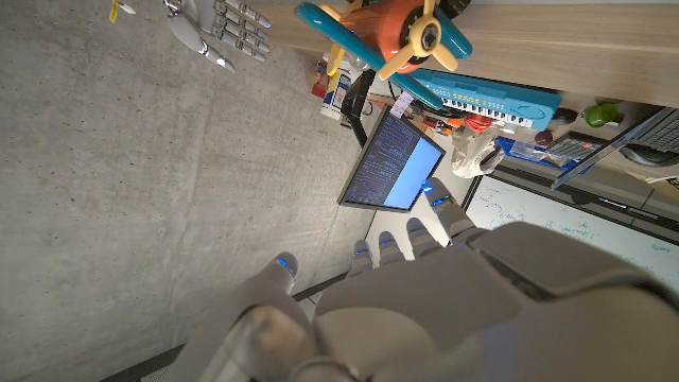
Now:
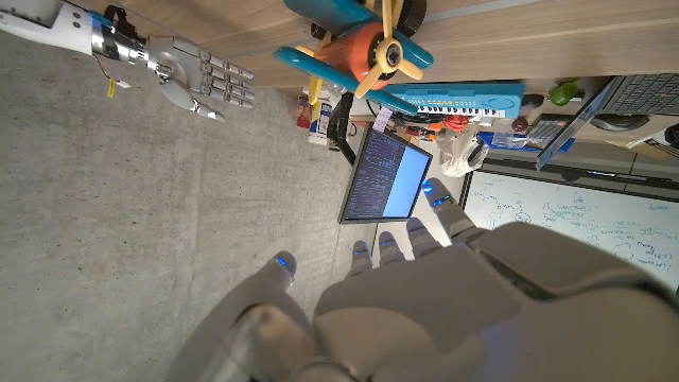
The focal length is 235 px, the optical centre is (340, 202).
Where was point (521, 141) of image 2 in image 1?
[539, 154]
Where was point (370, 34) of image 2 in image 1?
[408, 7]
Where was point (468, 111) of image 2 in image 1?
[493, 114]
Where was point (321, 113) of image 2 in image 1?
[339, 84]
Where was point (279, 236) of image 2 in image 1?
[277, 203]
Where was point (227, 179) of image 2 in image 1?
[232, 137]
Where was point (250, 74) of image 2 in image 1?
[267, 23]
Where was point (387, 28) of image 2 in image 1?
[429, 3]
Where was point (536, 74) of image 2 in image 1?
[577, 88]
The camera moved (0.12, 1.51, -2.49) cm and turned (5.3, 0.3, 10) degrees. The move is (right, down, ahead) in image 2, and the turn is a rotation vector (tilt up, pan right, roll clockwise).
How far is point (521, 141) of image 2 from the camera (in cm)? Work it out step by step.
Match in image 1: (539, 154)
Lens distortion: small
Without the rotation = (539, 154) rotated by (-5.3, -0.3, -10) degrees = (524, 144)
Disparity in x = 524 - 521 = 3 px, too small to triangulate
Depth by eye ≈ 118.3 cm
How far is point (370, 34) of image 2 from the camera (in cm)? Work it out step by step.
Match in image 1: (408, 7)
Lens distortion: small, but non-square pixels can throw off triangulation
Depth by eye ≈ 30.3 cm
